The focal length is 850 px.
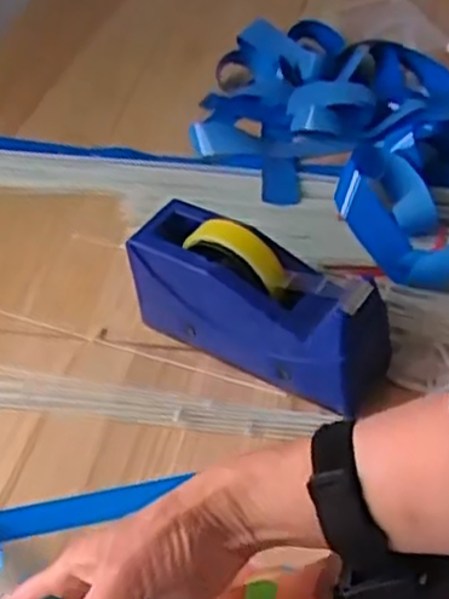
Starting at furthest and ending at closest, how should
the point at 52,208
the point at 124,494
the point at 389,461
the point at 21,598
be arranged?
the point at 52,208 > the point at 124,494 > the point at 21,598 > the point at 389,461

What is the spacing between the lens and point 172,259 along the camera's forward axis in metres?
0.642

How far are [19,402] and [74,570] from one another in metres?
0.271

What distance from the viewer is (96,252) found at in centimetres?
80.0

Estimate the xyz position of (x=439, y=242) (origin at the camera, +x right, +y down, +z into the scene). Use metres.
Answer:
(0.188, -0.050, 0.731)

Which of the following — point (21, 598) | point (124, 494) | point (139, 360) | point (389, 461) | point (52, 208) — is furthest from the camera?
point (52, 208)

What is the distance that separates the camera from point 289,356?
24.26 inches

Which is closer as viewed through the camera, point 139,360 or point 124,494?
point 124,494

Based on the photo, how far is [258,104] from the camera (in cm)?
95.5

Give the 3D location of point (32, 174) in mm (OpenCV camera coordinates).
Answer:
(-202, -132, 902)

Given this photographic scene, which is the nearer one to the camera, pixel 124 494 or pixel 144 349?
pixel 124 494

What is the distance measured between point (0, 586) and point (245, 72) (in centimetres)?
67.1

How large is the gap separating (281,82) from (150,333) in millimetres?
408

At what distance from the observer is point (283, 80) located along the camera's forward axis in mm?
985

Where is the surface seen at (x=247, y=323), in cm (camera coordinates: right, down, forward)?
(1.7, 1.8, 63.0)

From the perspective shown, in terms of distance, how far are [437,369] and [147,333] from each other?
0.244 meters

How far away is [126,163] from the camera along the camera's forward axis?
2.889 ft

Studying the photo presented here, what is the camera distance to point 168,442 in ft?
2.066

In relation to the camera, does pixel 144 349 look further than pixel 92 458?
Yes

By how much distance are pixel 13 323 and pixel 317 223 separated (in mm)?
282

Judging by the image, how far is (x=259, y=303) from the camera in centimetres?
61.6

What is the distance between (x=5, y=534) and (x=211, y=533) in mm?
242

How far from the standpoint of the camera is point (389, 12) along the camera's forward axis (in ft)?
3.594
